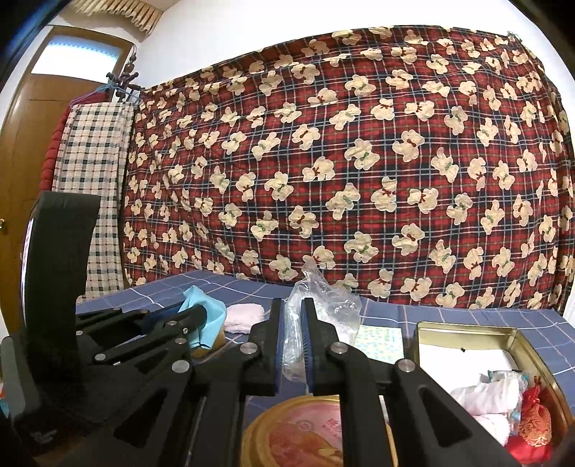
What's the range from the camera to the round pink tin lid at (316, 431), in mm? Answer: 113 millimetres
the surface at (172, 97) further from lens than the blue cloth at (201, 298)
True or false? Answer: true
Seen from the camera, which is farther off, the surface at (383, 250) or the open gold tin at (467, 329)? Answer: the surface at (383, 250)
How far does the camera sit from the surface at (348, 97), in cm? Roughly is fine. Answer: 44 centimetres
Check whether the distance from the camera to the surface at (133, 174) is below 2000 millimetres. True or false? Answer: true
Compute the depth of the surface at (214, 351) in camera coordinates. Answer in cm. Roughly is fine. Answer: 28 centimetres
